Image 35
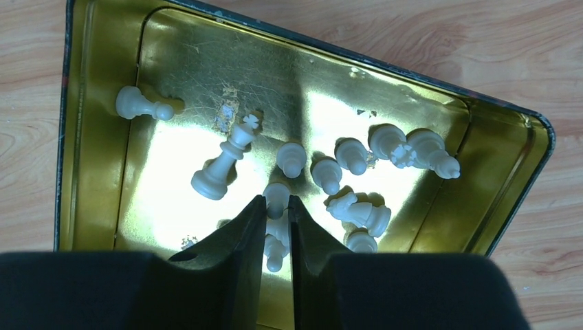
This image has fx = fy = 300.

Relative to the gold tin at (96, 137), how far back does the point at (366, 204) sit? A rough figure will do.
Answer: 1 inch.
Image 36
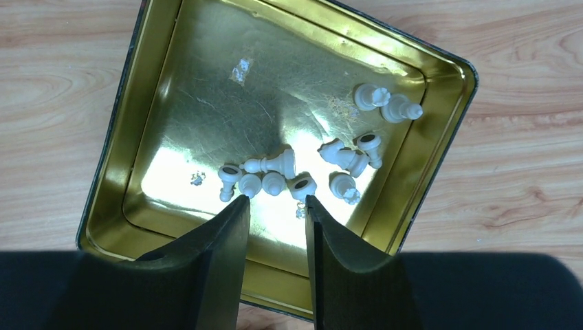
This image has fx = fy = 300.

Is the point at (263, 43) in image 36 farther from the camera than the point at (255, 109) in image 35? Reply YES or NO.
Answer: YES.
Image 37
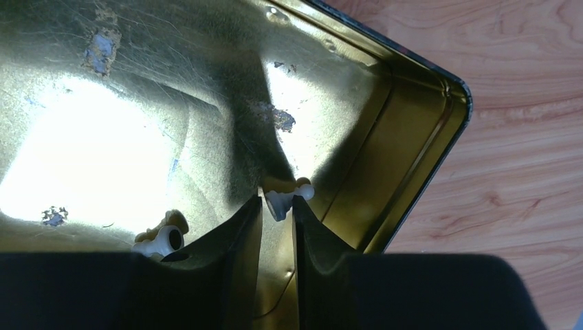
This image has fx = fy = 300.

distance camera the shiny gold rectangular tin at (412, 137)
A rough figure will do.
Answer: 5 inches.
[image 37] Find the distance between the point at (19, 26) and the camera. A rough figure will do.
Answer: 4 inches.
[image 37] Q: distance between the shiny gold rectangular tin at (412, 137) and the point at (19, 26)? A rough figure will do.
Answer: 6 inches.
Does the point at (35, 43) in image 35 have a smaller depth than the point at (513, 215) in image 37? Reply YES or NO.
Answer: YES.
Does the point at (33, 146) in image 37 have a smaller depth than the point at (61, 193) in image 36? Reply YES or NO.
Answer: YES.
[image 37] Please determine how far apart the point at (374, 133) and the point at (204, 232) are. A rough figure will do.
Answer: 4 inches.
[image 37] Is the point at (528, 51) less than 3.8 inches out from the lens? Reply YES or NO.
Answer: NO.
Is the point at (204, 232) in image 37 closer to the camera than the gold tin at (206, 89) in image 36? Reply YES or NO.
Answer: YES.
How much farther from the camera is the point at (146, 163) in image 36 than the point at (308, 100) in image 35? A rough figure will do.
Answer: 2 inches.
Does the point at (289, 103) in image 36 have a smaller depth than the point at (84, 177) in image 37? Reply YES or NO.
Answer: NO.
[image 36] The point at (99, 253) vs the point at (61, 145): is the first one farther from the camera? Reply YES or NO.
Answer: NO.
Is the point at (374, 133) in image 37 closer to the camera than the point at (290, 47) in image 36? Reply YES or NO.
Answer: YES.
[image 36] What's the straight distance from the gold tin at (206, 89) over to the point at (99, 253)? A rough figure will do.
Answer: 4 inches.
